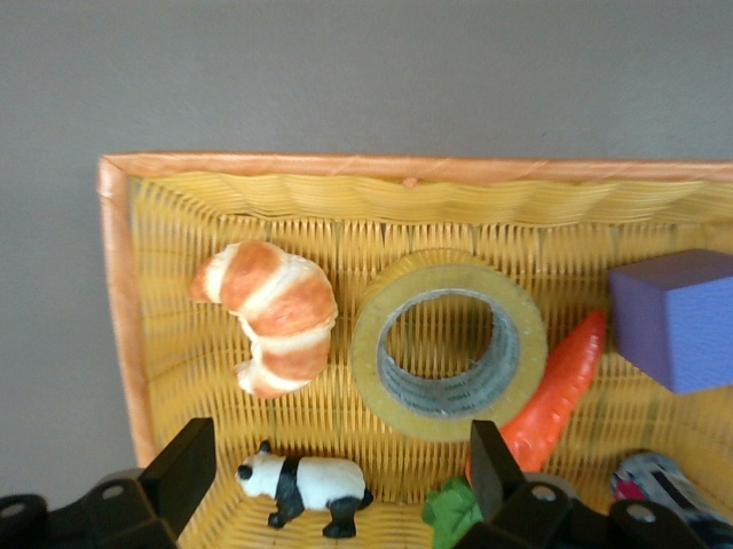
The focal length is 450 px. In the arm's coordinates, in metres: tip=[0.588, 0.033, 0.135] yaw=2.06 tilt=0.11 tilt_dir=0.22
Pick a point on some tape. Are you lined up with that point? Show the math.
Tape: at (436, 411)
Where the gripper would land: (357, 355)
Offset right in the picture ≈ 0.047 m
Offset up in the picture ≈ -0.039 m
Picture right, in the arm's axes = (cos(yaw), sin(yaw)) = (cos(2.06), sin(2.06)) = (-0.470, 0.883)
Picture up, in the arm's axes = (-sin(yaw), cos(yaw)) = (-0.883, -0.470)
Move = offset right × picture right + offset up × picture up = 0.047 × (-0.470, 0.883) + (-0.039) × (-0.883, -0.470) = (0.012, 0.060) m
Goal = tip + move = (0.588, 0.033) + (0.012, 0.060) = (0.600, 0.093) m
Length of the move = √(0.012² + 0.060²) = 0.061 m
Lined up (within 0.02 m)? 0.061 ≥ 0.02, so no
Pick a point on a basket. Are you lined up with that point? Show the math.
Basket: at (551, 222)
Where the gripper would land: (357, 355)
Offset right in the picture ≈ 0.122 m
Offset up in the picture ≈ 0.072 m
Picture right, in the arm's axes = (cos(yaw), sin(yaw)) = (cos(2.06), sin(2.06)) = (-0.470, 0.883)
Picture up, in the arm's axes = (-sin(yaw), cos(yaw)) = (-0.883, -0.470)
Move = offset right × picture right + offset up × picture up = 0.122 × (-0.470, 0.883) + 0.072 × (-0.883, -0.470) = (-0.121, 0.074) m
Goal = tip + move = (0.588, 0.033) + (-0.121, 0.074) = (0.467, 0.107) m
Length of the move = √((-0.121)² + 0.074²) = 0.142 m
Lined up (within 0.02 m)? 0.142 ≥ 0.02, so no
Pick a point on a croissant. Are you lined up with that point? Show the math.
Croissant: at (278, 294)
Where the gripper would land: (357, 355)
Offset right in the picture ≈ -0.042 m
Offset up in the picture ≈ 0.037 m
Picture right, in the arm's axes = (cos(yaw), sin(yaw)) = (cos(2.06), sin(2.06)) = (-0.470, 0.883)
Picture up, in the arm's axes = (-sin(yaw), cos(yaw)) = (-0.883, -0.470)
Move = offset right × picture right + offset up × picture up = -0.042 × (-0.470, 0.883) + 0.037 × (-0.883, -0.470) = (-0.013, -0.054) m
Goal = tip + move = (0.588, 0.033) + (-0.013, -0.054) = (0.575, -0.021) m
Length of the move = √((-0.013)² + (-0.054)²) = 0.056 m
Lined up (within 0.02 m)? 0.056 ≥ 0.02, so no
